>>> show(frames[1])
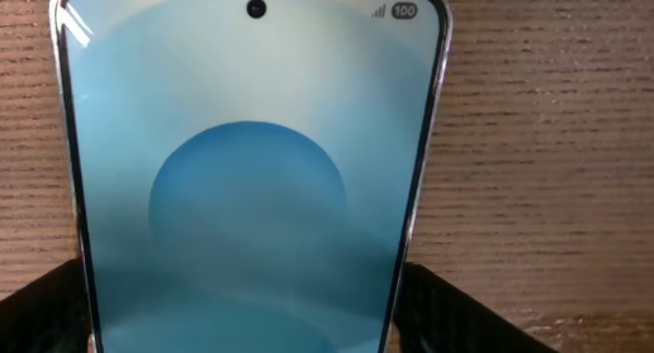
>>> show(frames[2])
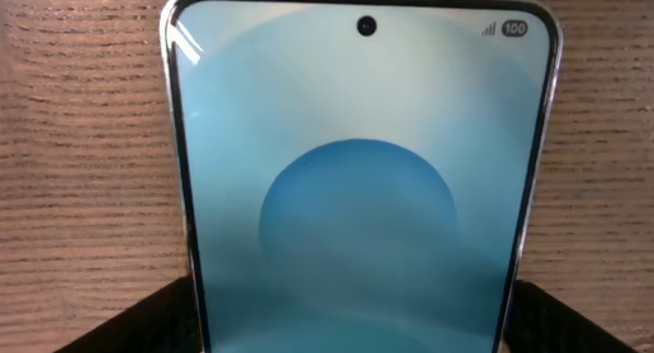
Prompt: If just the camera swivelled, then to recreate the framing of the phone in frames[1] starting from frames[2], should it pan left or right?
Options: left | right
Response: right

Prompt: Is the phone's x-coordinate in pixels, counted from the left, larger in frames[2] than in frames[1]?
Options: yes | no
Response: yes

